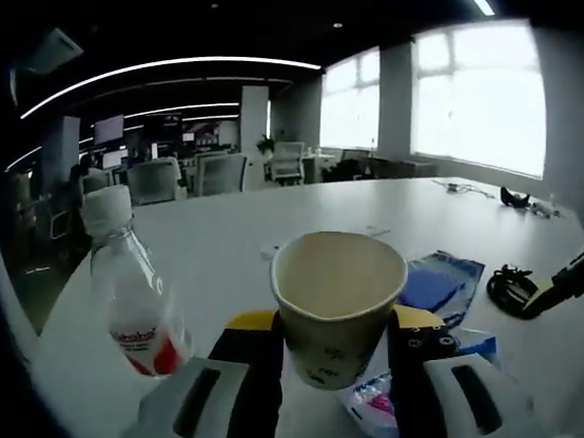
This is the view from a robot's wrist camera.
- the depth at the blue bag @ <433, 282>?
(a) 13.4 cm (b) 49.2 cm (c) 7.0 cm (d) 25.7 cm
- (d)
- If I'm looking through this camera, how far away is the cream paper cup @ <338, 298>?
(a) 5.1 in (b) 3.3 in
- (a)
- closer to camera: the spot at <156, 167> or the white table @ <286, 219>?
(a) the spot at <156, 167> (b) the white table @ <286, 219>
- (b)
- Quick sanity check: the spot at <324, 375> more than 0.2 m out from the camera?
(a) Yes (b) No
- (b)
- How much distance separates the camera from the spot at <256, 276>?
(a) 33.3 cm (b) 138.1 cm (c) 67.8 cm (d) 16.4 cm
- (a)
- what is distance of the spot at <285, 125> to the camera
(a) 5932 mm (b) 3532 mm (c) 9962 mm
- (a)
